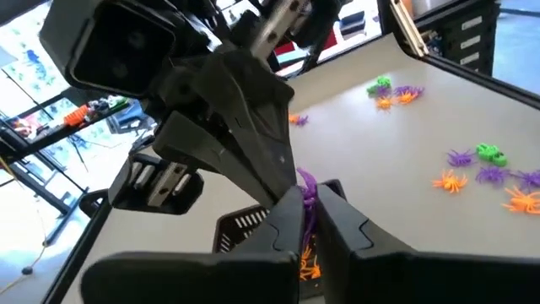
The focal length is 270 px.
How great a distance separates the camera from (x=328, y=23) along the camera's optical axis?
16.7cm

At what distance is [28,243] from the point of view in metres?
2.58

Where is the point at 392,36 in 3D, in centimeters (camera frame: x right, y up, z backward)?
(28.4, 27.8, -63.9)

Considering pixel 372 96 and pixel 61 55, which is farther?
pixel 372 96

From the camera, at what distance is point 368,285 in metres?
0.05

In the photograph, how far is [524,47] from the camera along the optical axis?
1873 mm

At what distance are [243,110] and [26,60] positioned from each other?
12.732 ft

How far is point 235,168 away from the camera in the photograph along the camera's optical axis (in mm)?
149

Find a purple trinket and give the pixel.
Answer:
(305,187)

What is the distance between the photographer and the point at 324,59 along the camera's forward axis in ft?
2.29

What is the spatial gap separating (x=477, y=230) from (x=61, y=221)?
11.009 feet

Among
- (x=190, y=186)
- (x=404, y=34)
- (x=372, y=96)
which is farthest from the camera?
(x=404, y=34)

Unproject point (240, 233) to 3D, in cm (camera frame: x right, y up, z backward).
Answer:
(-4.1, -9.9, -34.2)

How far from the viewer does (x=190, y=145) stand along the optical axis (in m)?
0.15

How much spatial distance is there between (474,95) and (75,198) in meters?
3.56

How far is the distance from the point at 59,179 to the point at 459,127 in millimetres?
3736

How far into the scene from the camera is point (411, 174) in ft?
1.13

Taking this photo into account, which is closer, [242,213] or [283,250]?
[283,250]
